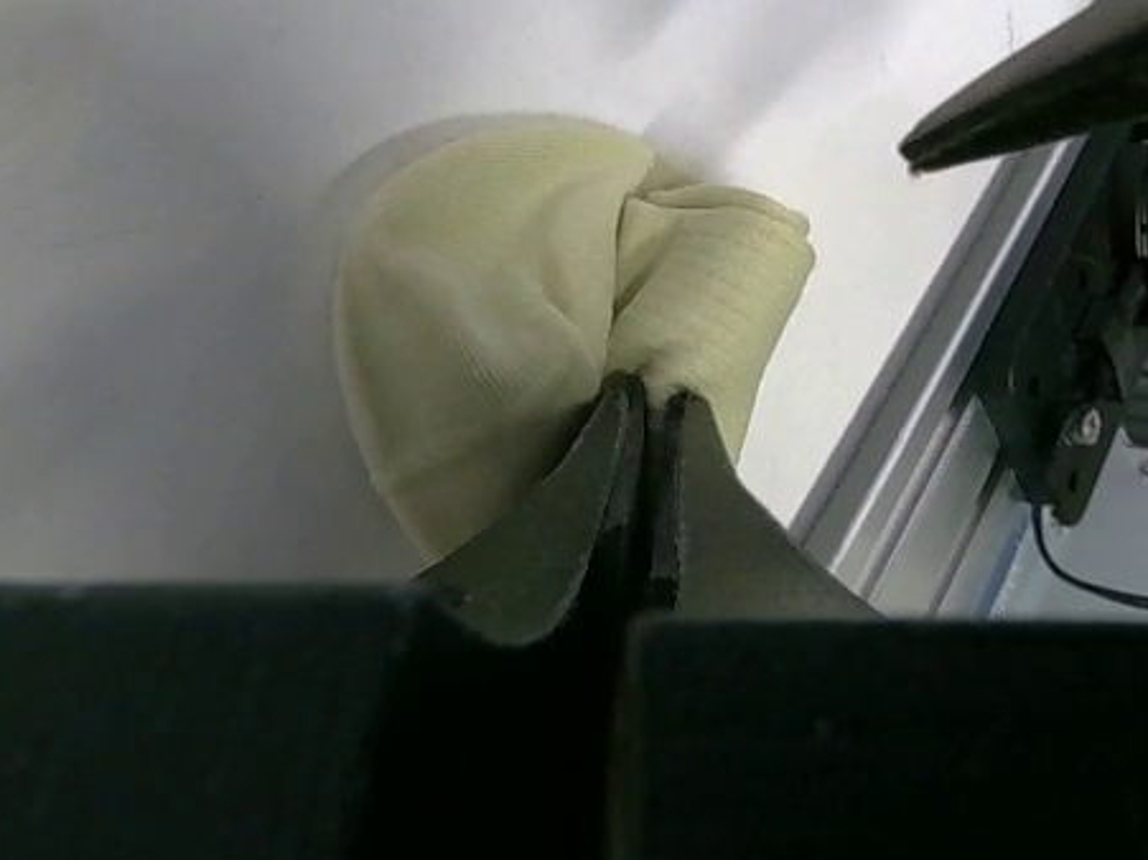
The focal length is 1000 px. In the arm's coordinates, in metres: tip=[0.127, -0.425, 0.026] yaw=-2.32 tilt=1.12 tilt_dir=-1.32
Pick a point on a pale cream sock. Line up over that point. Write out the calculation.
Pale cream sock: pixel (538, 258)
Spot straight below the gripper: (581, 398)
Gap right in the picture: about -0.015 m
Gap up in the picture: about 0.022 m
Picture right, in the arm's axes = (cos(yaw), sin(yaw)) = (cos(-2.32), sin(-2.32)) = (-0.681, -0.732)
Picture up, in the arm's axes = (-sin(yaw), cos(yaw)) = (0.732, -0.681)
Move = gap right * picture right + gap up * picture up = -0.015 * (-0.681, -0.732) + 0.022 * (0.732, -0.681) = (0.026, -0.004) m
New position = tip + move = (0.127, -0.425) + (0.026, -0.004) = (0.153, -0.429) m
Distance to move = sqrt(0.026^2 + (-0.004)^2) = 0.026 m
Lined up to begin with (within 0.02 m)? 0.026 >= 0.02, so no
